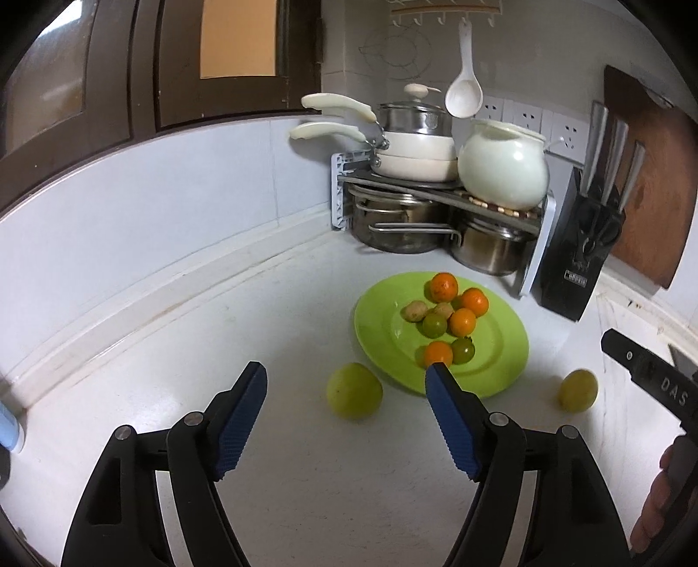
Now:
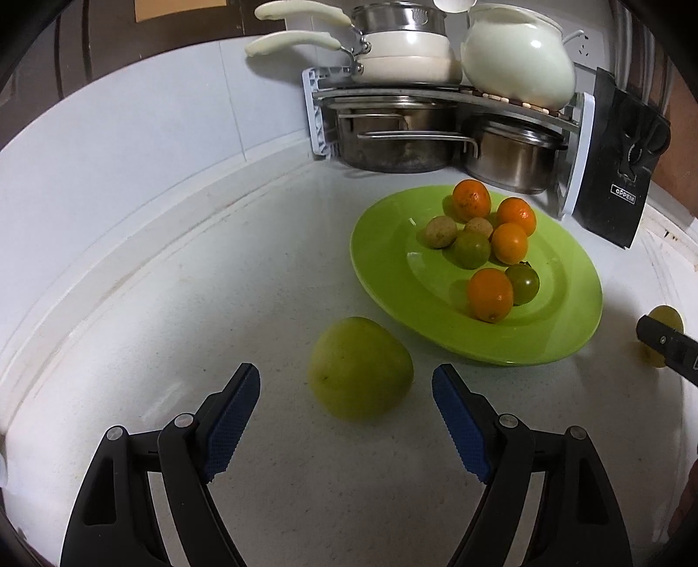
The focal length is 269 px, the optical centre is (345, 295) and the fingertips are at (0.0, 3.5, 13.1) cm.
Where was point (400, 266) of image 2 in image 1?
[385, 331]
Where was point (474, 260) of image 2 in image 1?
[434, 333]
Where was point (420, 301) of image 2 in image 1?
[394, 357]
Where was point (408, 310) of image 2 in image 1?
[386, 361]
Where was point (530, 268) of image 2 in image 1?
[470, 341]
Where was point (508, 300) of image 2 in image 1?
[448, 361]
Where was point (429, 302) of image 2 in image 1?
[400, 358]
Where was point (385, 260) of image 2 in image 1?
[376, 328]
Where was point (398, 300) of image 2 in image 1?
[380, 355]
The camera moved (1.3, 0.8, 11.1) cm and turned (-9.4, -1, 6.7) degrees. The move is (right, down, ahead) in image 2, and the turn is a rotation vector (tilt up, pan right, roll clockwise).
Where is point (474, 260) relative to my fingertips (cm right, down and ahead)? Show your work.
In image 1: (434, 333)
Lens distortion: too large to triangulate
Depth ≈ 18.3 cm
Right of the camera ≈ 9.6 cm
Down from the camera ≈ -2.6 cm
Offset = (right, down, depth) - fingertips = (9.6, -2.6, 18.3) - (0.0, 3.5, 13.1) = (9.6, -6.1, 5.2) cm
If I closed now, would that point be between the fingertips? no
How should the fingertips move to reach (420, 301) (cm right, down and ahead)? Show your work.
In image 1: (394, 357)
Lens distortion: small
Without the rotation = (394, 357) rotated by (9.4, 1, -6.7) degrees = (402, 306)
Disparity in x = 402 - 420 = -18 px
Pixels from centre = 402 - 345 = 57 px
Depth = (focal length · move right - pixels from centre · move ahead) / disparity = (269 · 1.3 - 57 · 11.1) / (-18) = (349.7 - 632.7) / (-18) = -283 / (-18) = 15.7 cm
Right of the camera = (x - centre x) · depth / focal length = (420 - 345) · 15.7 / 269 = 4.4 cm
Down from the camera = (y - centre y) · depth / focal length = (301 - 295) · 15.7 / 269 = 0.4 cm
Offset = (right, down, depth) - fingertips = (4.4, 0.4, 15.7) - (0.0, 3.5, 13.1) = (4.4, -3.1, 2.6) cm
If I closed now, would that point be between the fingertips? no
